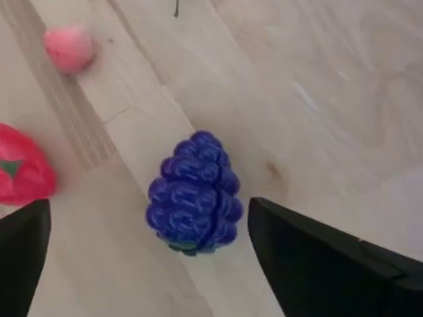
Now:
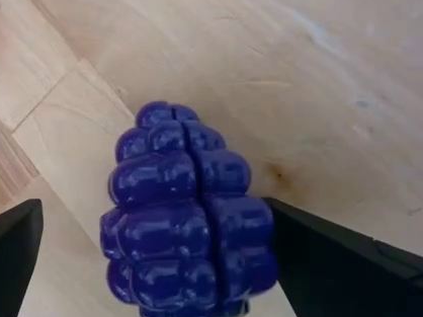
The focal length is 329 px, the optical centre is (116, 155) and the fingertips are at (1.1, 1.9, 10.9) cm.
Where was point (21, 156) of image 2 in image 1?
[107, 139]
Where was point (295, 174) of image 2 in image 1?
[284, 171]
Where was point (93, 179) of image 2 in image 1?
[153, 159]
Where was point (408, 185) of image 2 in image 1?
[344, 185]
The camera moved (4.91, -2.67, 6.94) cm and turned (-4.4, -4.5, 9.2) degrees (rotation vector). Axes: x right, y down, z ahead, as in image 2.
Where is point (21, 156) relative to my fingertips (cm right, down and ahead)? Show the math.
In image 1: (107, 139)
Lens distortion: small
With the camera's turn undone = (107, 139) rotated by (4.4, 4.5, -9.2) degrees = (128, 113)
Shift in x = 128 - 21 = 107 px
Pixels from centre = 128 - 116 = 12 px
Depth = (focal length · move right - pixels from centre · move ahead) / shift = (329 · 4.91 - 12 · 6.94) / 107 = (1615.39 - 83.28) / 107 = 1532.11 / 107 = 14.3 cm
Right of the camera = (x - centre x) · depth / focal length = (21 - 116) · 14.3 / 329 = -4.1 cm
Down from the camera = (y - centre y) · depth / focal length = (156 - 155) · 14.3 / 329 = 0.0 cm
Offset = (right, down, depth) - fingertips = (-4.1, 0.0, 14.3) - (1.1, 1.9, 10.9) = (-5.2, -1.9, 3.4) cm
Is that point where the fingertips would close? no
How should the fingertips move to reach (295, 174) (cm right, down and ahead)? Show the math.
In image 1: (284, 171)
Lens distortion: small
With the camera's turn undone = (284, 171) rotated by (4.4, 4.5, -9.2) degrees = (317, 115)
Shift in y = 115 - 174 = -59 px
Pixels from centre = 115 - 155 = -40 px
Depth = (focal length · move down - pixels from centre · move ahead) / shift = (329 · (-2.67) - (-40) · 6.94) / (-59) = (-878.43 - (-277.6)) / (-59) = -600.83 / (-59) = 10.2 cm
Right of the camera = (x - centre x) · depth / focal length = (295 - 116) · 10.2 / 329 = 5.5 cm
Down from the camera = (y - centre y) · depth / focal length = (174 - 155) · 10.2 / 329 = 0.6 cm
Offset = (right, down, depth) - fingertips = (5.5, 0.6, 10.2) - (1.1, 1.9, 10.9) = (4.4, -1.3, -0.7) cm
Is that point where the fingertips would close? maybe
